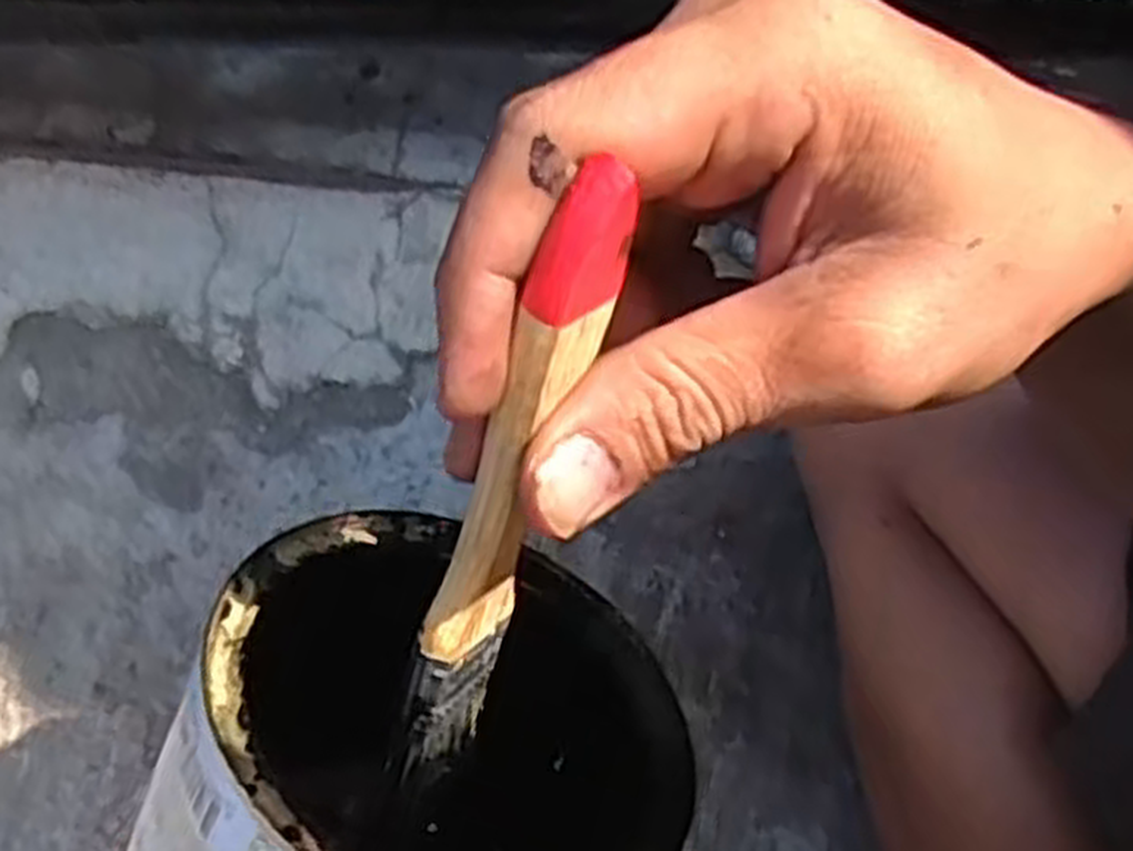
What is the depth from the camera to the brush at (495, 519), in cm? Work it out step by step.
Edges: (610, 153), (403, 782)
Actual span across the view ≈ 11.2 cm
Apparent span = √((610 - 403)² + (782 - 153)²) = 662 px
Focal length ≈ 1170 px
Depth = focal length · actual span / apparent span = 1170 · 11.2 / 662 = 19.8 cm
